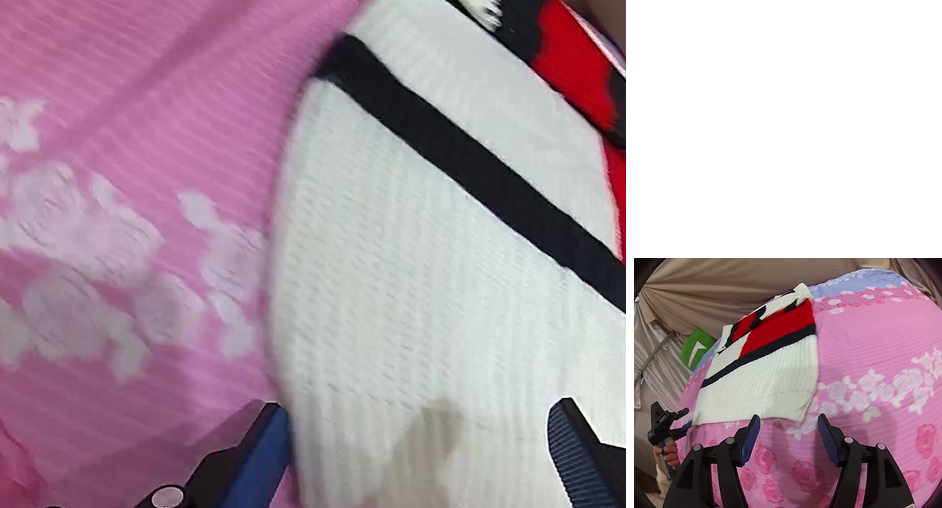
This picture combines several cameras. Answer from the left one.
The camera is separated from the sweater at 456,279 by 18.1 centimeters.
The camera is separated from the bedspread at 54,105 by 13.7 centimeters.
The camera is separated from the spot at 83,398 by 10.8 centimeters.
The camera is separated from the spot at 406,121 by 20.6 centimeters.
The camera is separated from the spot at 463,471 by 14.5 centimeters.
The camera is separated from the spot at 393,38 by 23.1 centimeters.
